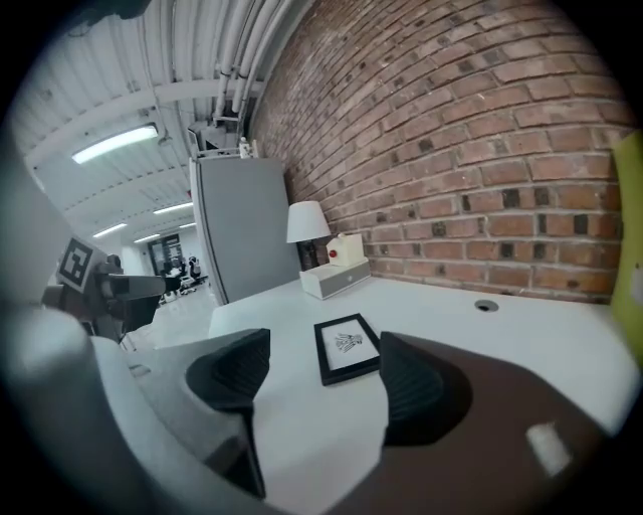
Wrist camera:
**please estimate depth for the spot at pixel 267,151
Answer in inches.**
Around 46.6 inches.

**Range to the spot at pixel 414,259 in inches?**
Around 17.2 inches.

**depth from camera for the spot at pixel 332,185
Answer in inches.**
Around 25.8 inches.

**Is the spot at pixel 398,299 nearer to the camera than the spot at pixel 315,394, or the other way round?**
The spot at pixel 315,394.

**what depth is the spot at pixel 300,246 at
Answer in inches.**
Around 40.1 inches.

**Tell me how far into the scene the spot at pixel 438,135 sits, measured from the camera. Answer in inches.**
Around 10.7 inches.

